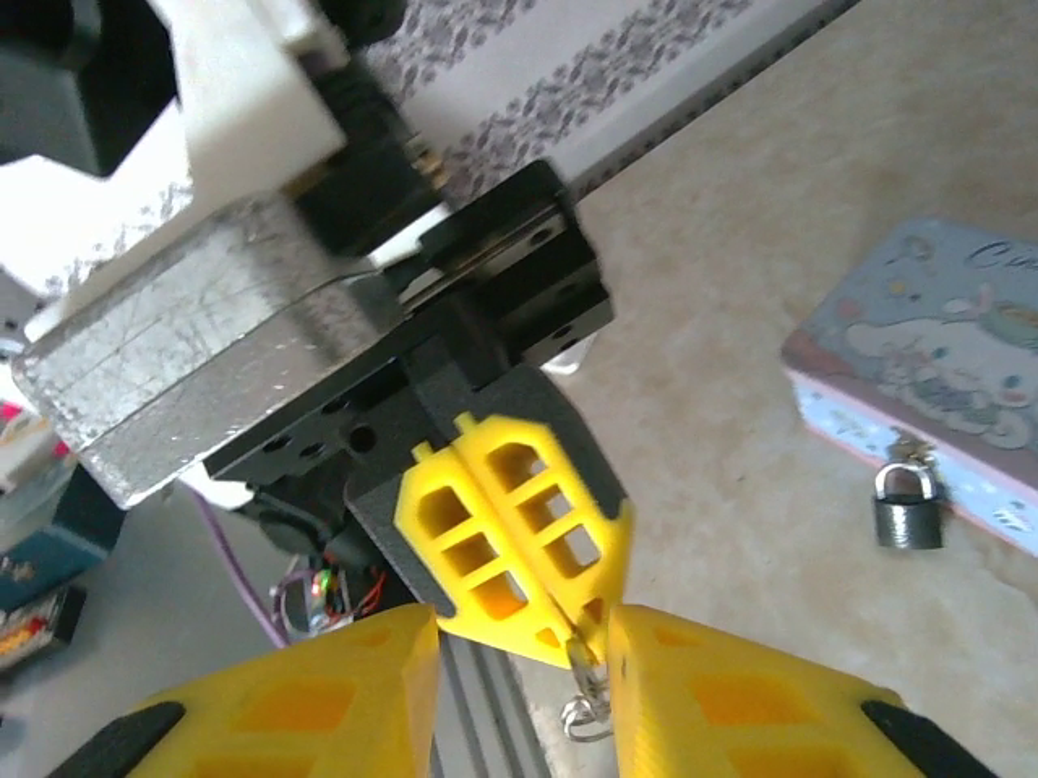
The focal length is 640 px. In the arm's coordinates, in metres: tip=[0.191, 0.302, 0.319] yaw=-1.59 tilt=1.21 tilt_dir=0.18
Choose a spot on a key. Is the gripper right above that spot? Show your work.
Key: pixel (579, 652)
Going straight down, the gripper lands: below the picture
Gap right in the picture ≈ -0.013 m
Gap up in the picture ≈ 0.013 m
Picture right, in the arm's axes = (cos(yaw), sin(yaw)) = (cos(-1.59), sin(-1.59)) = (-0.019, -1.000)
Picture up, in the arm's axes = (-sin(yaw), cos(yaw)) = (1.000, -0.019)
Move = gap right × picture right + gap up × picture up = -0.013 × (-0.019, -1.000) + 0.013 × (1.000, -0.019) = (0.013, 0.013) m
Target = tip + move = (0.191, 0.302) + (0.013, 0.013) = (0.204, 0.315) m
Length of the move = √(0.013² + 0.013²) = 0.018 m
Lined up (within 0.02 m)? 0.018 < 0.02, so yes
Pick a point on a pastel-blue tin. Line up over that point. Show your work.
Pastel-blue tin: pixel (941, 365)
Going straight down, the gripper lands: below the picture
Gap right in the picture ≈ 0.120 m
Gap up in the picture ≈ 0.186 m
Picture right, in the arm's axes = (cos(yaw), sin(yaw)) = (cos(-1.59), sin(-1.59)) = (-0.019, -1.000)
Picture up, in the arm's axes = (-sin(yaw), cos(yaw)) = (1.000, -0.019)
Move = gap right × picture right + gap up × picture up = 0.120 × (-0.019, -1.000) + 0.186 × (1.000, -0.019) = (0.184, -0.124) m
Target = tip + move = (0.191, 0.302) + (0.184, -0.124) = (0.375, 0.178) m
Length of the move = √(0.184² + (-0.124)²) = 0.222 m
Lined up to begin with (within 0.02 m)? 0.222 ≥ 0.02, so no
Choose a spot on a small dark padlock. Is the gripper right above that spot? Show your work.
Small dark padlock: pixel (909, 504)
Going straight down, the gripper lands: below the picture
Gap right in the picture ≈ 0.084 m
Gap up in the picture ≈ 0.138 m
Picture right, in the arm's axes = (cos(yaw), sin(yaw)) = (cos(-1.59), sin(-1.59)) = (-0.019, -1.000)
Picture up, in the arm's axes = (-sin(yaw), cos(yaw)) = (1.000, -0.019)
Move = gap right × picture right + gap up × picture up = 0.084 × (-0.019, -1.000) + 0.138 × (1.000, -0.019) = (0.136, -0.087) m
Target = tip + move = (0.191, 0.302) + (0.136, -0.087) = (0.327, 0.215) m
Length of the move = √(0.136² + (-0.087)²) = 0.161 m
Lined up (within 0.02 m)? 0.161 ≥ 0.02, so no
